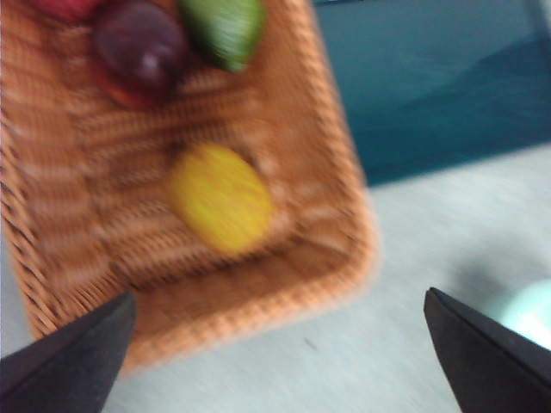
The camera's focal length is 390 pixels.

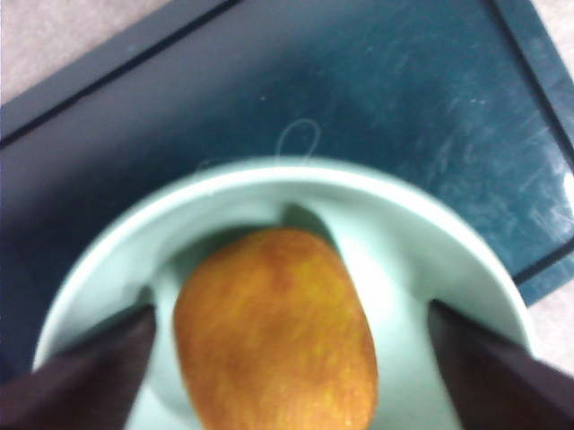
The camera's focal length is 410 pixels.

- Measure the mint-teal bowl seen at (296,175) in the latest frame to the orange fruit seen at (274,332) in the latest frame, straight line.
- 4.7 cm
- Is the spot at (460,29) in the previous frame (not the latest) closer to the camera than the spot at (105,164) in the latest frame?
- No
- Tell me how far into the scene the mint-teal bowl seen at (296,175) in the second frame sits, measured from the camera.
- 12.3 cm
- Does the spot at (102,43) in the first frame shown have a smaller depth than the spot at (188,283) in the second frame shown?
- No
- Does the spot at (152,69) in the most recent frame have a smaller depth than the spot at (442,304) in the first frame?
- No
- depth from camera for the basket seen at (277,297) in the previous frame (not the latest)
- 22.3 cm
